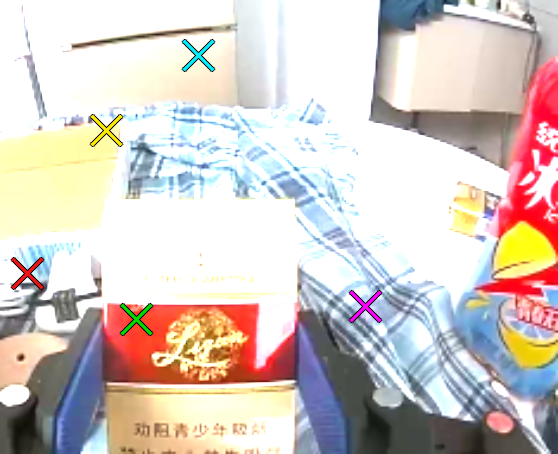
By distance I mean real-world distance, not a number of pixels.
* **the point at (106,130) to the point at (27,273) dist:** 19cm.
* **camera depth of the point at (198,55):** 109cm.
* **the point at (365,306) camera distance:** 19cm.
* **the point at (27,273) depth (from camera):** 23cm.
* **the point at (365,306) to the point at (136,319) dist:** 12cm.
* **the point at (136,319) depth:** 10cm.
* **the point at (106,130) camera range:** 37cm.
